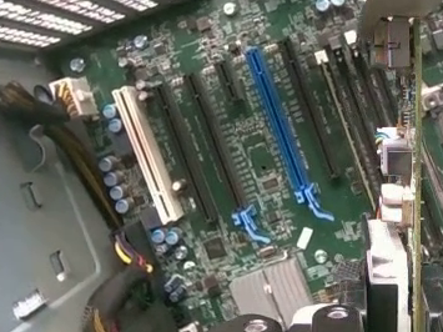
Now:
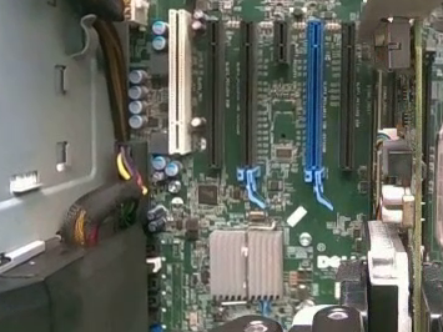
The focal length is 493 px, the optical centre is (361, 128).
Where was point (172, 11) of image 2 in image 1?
[115, 91]
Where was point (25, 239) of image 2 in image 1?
out of view
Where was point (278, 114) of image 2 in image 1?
[251, 149]
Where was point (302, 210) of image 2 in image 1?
[308, 230]
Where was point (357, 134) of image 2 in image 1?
[332, 140]
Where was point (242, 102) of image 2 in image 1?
[213, 151]
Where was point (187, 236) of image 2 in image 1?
[211, 294]
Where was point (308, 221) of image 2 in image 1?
[317, 238]
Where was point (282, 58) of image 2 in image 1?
[234, 95]
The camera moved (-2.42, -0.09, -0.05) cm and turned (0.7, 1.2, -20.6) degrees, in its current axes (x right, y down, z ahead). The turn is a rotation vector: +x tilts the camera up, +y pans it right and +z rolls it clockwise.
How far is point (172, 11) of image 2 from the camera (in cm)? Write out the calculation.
Same point in image 1: (115, 91)
Lens distortion: small
Corrected for the turn = (115, 91) rotated by (-0.7, -1.2, 20.6) degrees = (131, 10)
Disparity in x = 131 - 172 = -41 px
Pixels from centre = 131 - 361 = -230 px
Depth = (focal length * move right - pixels from centre * move ahead) / disparity = (493 * (-2.42) - (-230) * (-0.05)) / (-41) = (-1193.06 - 11.5) / (-41) = -1204.56 / (-41) = 29.4 cm
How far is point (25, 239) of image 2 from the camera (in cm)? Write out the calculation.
Same point in image 1: out of view, so can't triangulate
Estimated depth ≈ 21.6 cm
